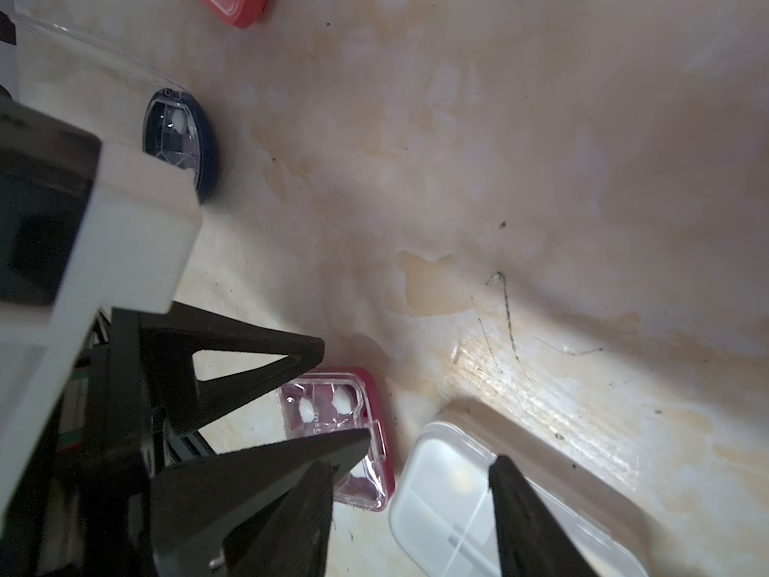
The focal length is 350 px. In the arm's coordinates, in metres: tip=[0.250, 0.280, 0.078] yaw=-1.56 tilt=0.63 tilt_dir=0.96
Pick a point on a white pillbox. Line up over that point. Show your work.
White pillbox: at (441, 498)
Where the gripper would land: (494, 392)
Offset right in the image ≈ -0.016 m
Offset up in the image ≈ -0.043 m
Image right, in the arm's axes = (cos(yaw), sin(yaw)) = (cos(-1.56), sin(-1.56)) = (0.011, -1.000)
Image up, in the arm's axes = (-sin(yaw), cos(yaw)) = (1.000, 0.011)
Move = offset right * image right + offset up * image up = -0.016 * (0.011, -1.000) + (-0.043) * (1.000, 0.011) = (-0.043, 0.016) m
New position = tip + move = (0.250, 0.280) + (-0.043, 0.016) = (0.207, 0.296) m
Distance to move = sqrt((-0.043)^2 + 0.016^2) = 0.046 m
Lined up before moving (within 0.02 m)? 0.046 >= 0.02, so no
